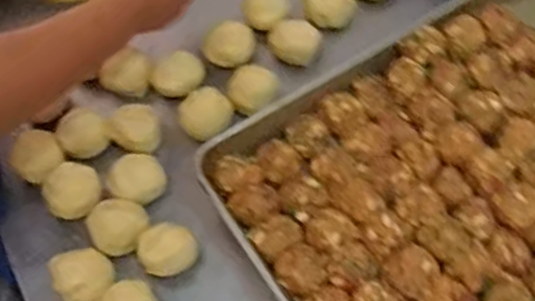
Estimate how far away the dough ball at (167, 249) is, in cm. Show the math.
Edges: (136, 250), (198, 250)
True size: about 6.2 cm
Apparent size = 198 - 136 = 62 px
Focal length: about 640 px
Depth = focal length * true size / apparent size = 640 * 6.2 / 62 = 64.0 cm
